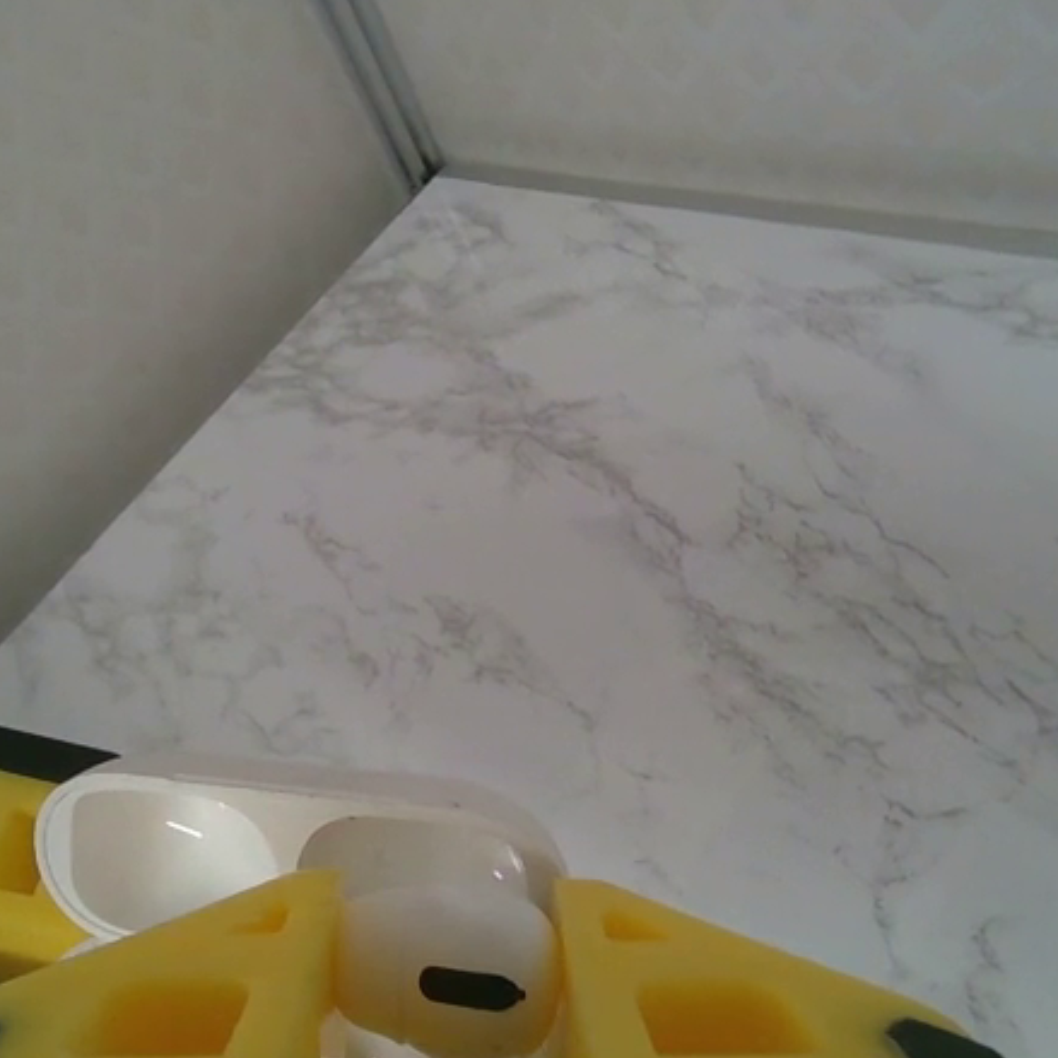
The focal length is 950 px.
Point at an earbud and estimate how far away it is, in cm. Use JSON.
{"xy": [449, 967], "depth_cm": 8.0}
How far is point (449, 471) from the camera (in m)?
0.595
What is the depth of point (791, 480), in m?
0.491
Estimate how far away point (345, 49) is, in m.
0.768
